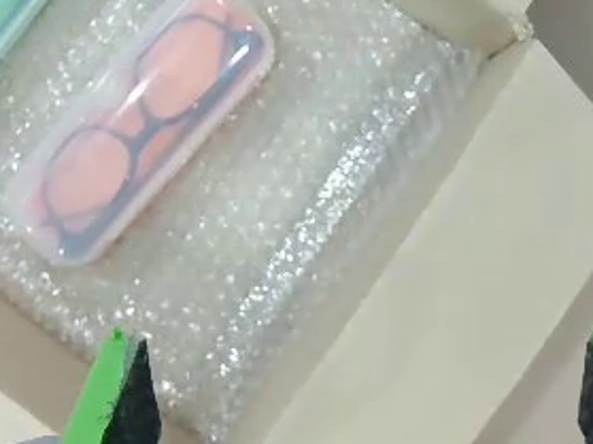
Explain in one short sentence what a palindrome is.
A palindrome is a word or phrase that reads the same forwards and backwards.
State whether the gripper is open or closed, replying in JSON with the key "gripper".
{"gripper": "open"}
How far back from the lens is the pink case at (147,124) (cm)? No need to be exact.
40 cm.
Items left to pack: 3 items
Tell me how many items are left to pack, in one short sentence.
There are 3 items left to pack.
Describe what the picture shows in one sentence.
An open cardboard box lined with bubble wrap holds a clear case with dark-framed glasses against a pink backing, with part of a teal item at the top left corner.
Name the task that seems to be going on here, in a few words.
Packing or unpacking a box
